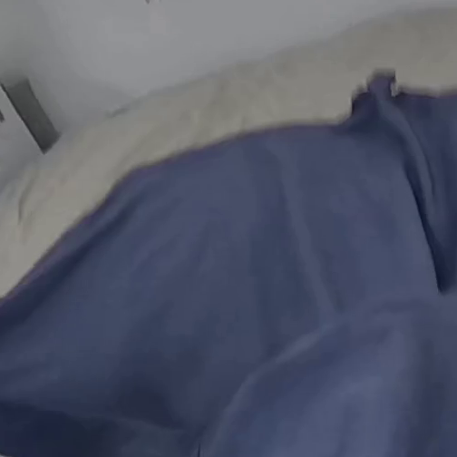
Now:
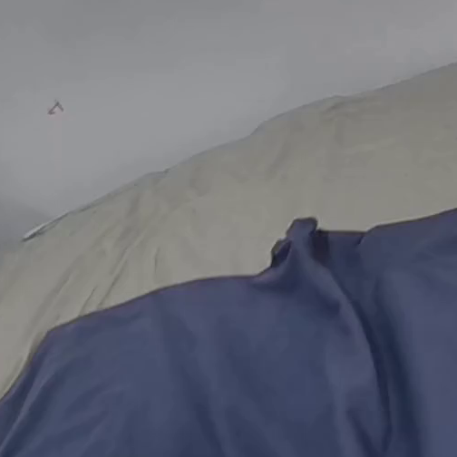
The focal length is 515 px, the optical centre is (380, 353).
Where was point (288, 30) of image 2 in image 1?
out of view
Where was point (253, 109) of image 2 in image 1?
[344, 13]
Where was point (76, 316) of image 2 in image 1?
[159, 162]
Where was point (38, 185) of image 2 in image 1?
[126, 68]
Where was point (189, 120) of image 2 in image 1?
[281, 17]
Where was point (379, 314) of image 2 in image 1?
[442, 146]
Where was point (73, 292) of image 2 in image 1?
[157, 146]
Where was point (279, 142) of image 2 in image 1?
[366, 40]
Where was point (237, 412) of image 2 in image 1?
[305, 210]
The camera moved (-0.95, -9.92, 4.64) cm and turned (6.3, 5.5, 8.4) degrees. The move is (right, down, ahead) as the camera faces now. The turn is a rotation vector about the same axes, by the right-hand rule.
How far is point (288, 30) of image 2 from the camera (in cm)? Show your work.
In image 1: out of view, so can't triangulate
Depth by eye ≈ 89.1 cm
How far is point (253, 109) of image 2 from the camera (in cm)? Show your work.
In image 1: (344, 13)
Lens distortion: too large to triangulate
Depth by eye ≈ 101.4 cm
